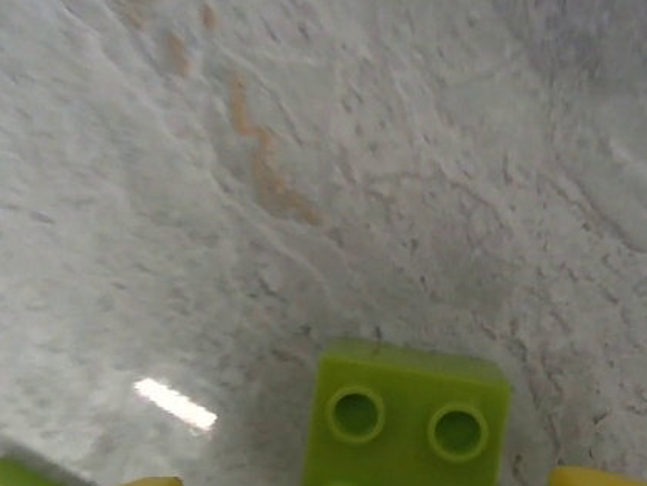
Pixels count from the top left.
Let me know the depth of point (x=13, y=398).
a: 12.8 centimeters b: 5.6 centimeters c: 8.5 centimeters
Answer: a: 12.8 centimeters
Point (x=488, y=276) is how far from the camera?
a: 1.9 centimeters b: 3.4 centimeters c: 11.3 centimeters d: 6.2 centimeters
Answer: c: 11.3 centimeters
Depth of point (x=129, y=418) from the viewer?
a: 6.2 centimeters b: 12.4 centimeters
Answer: b: 12.4 centimeters
